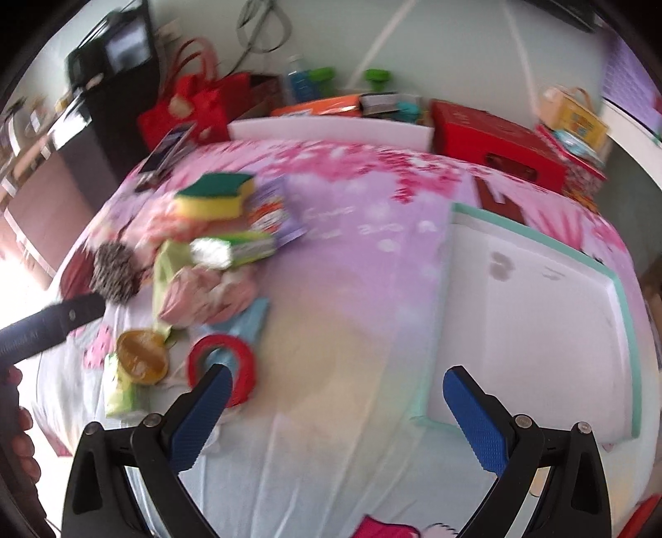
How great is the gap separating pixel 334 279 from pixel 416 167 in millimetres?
245

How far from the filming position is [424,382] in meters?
0.17

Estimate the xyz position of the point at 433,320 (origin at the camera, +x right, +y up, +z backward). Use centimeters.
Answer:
(8.4, -2.4, -20.5)

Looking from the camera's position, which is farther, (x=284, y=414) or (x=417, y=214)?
(x=417, y=214)

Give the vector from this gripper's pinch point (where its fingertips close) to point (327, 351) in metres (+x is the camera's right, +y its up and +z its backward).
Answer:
(-0.007, -0.009, -0.063)

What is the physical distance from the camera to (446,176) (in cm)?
33.0

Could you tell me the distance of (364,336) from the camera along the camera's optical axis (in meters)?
0.20

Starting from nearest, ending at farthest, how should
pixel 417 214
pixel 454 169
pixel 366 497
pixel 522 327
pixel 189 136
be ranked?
pixel 366 497, pixel 522 327, pixel 417 214, pixel 454 169, pixel 189 136

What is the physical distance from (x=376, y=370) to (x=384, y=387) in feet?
0.05

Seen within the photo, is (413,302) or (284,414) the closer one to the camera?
(284,414)

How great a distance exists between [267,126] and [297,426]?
50.5cm

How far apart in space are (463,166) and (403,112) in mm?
268

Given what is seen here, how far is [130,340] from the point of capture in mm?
162

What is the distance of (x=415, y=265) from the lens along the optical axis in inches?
9.36

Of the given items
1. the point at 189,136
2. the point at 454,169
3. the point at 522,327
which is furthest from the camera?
the point at 189,136

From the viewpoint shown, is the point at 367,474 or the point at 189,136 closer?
the point at 367,474

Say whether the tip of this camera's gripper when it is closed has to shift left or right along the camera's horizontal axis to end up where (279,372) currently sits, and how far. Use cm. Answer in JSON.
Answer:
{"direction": "left", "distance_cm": 4.3}

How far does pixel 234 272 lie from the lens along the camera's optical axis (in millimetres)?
195

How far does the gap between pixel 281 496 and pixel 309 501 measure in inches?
0.78

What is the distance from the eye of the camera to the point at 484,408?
7.1 centimetres

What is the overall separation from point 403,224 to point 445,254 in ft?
0.20

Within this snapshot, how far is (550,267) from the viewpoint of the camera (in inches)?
9.06

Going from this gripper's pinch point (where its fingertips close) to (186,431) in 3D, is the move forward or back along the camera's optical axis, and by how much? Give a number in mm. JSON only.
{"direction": "back", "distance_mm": 66}

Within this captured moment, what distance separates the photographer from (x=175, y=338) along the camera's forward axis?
7.76 inches

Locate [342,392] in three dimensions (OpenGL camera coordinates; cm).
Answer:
(0.5, -7.3, -17.5)

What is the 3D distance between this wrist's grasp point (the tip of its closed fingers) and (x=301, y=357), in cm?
6.8

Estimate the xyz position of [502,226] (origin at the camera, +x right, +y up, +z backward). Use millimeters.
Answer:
(197, 77, -247)
